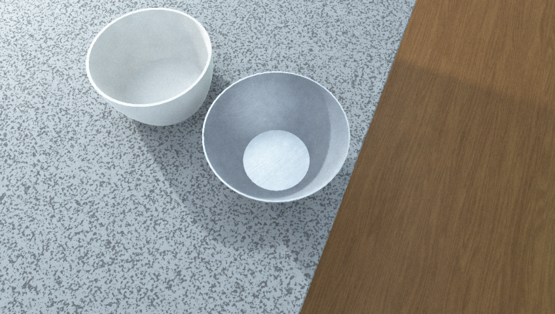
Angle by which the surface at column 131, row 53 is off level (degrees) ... 72
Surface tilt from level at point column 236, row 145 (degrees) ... 57
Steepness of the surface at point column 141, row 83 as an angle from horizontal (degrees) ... 0
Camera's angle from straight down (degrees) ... 25
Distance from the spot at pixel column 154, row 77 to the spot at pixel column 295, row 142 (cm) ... 25
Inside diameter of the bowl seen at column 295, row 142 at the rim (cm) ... 18
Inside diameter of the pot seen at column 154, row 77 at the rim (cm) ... 16
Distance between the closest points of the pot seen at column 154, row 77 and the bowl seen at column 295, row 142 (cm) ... 4
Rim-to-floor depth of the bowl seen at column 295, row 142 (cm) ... 8
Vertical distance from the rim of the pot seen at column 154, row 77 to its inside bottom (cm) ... 8
